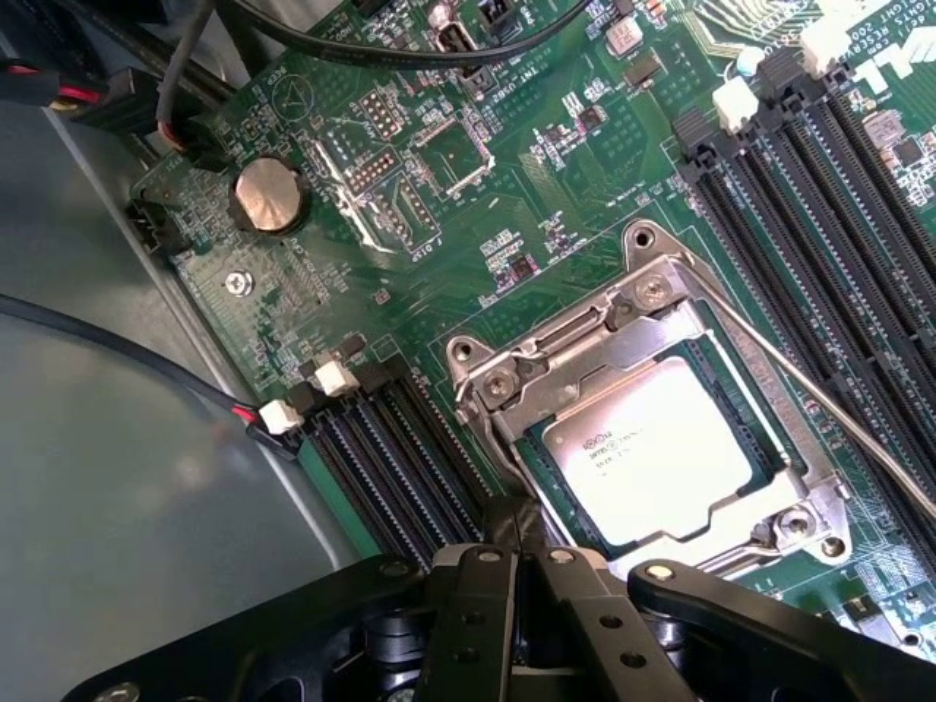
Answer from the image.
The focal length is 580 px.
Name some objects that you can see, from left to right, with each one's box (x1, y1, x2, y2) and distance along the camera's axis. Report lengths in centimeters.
black cable: [47, 0, 237, 110], 16.9 cm
green motherboard: [133, 0, 936, 661], 15.3 cm
black cable: [155, 0, 215, 133], 13.4 cm
black cable: [221, 0, 592, 70], 12.8 cm
silver screw: [224, 271, 254, 297], 17.1 cm
black RAM slot: [307, 426, 411, 556], 17.1 cm
black RAM slot: [339, 410, 440, 567], 16.9 cm
black RAM slot: [355, 401, 468, 548], 16.6 cm
black RAM slot: [369, 399, 481, 543], 16.6 cm
silver screw: [635, 273, 673, 309], 14.2 cm
silver screw: [645, 565, 676, 582], 10.3 cm
black RAM slot: [698, 174, 835, 383], 14.1 cm
black RAM slot: [733, 152, 936, 472], 13.8 cm
black RAM slot: [807, 105, 936, 314], 13.4 cm
black RAM slot: [831, 95, 936, 278], 13.3 cm

